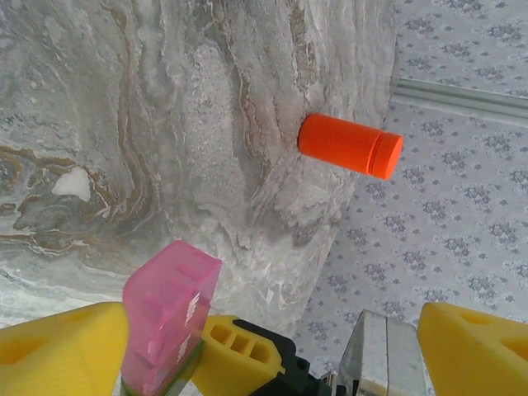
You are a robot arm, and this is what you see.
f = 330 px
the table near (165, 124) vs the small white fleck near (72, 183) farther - the table
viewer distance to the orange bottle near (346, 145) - 36 centimetres
